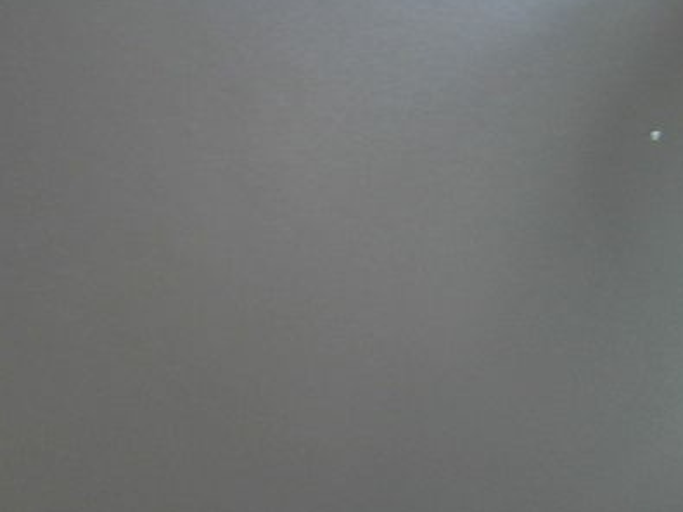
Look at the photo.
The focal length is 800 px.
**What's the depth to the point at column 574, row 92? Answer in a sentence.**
The point at column 574, row 92 sits about 304 mm away.

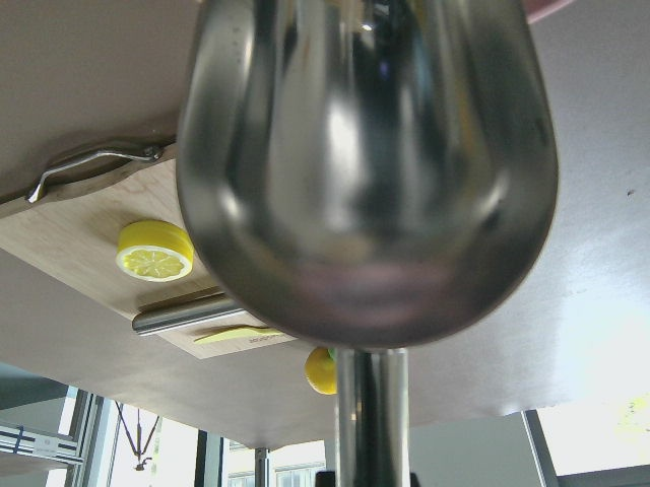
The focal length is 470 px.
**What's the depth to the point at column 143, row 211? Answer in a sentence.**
The point at column 143, row 211 sits about 361 mm away.

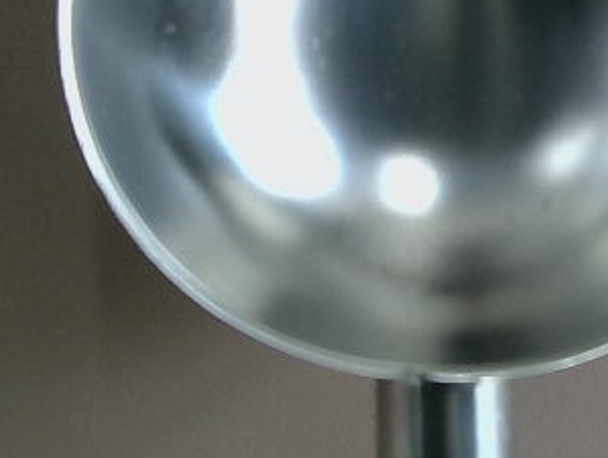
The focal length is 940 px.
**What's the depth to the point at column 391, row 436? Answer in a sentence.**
The point at column 391, row 436 sits about 113 mm away.

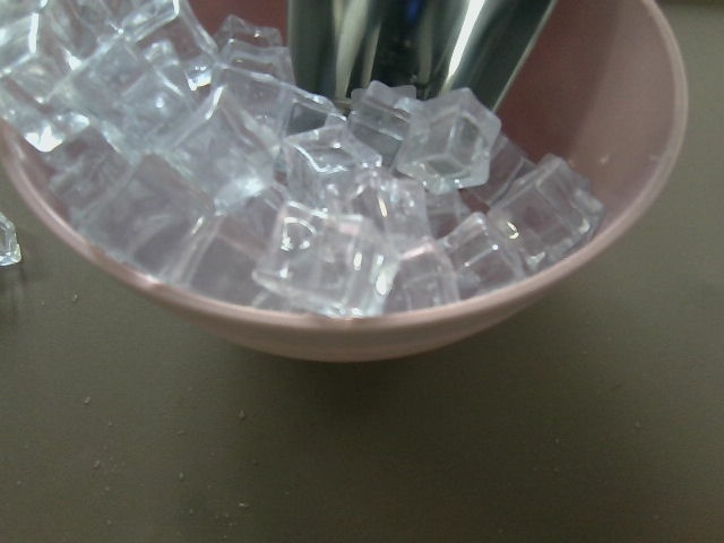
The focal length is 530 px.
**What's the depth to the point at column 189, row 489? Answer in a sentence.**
The point at column 189, row 489 sits about 208 mm away.

